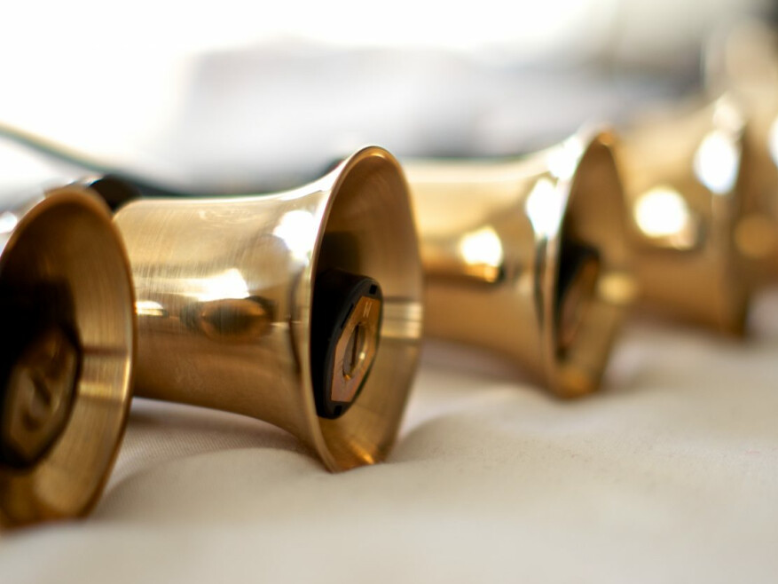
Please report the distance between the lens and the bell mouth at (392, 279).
Approx. 31.1 cm.
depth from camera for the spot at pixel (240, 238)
Approx. 27.2 cm.
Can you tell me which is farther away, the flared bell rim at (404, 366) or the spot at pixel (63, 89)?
The spot at pixel (63, 89).
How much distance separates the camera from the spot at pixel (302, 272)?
Approx. 25.9 cm.
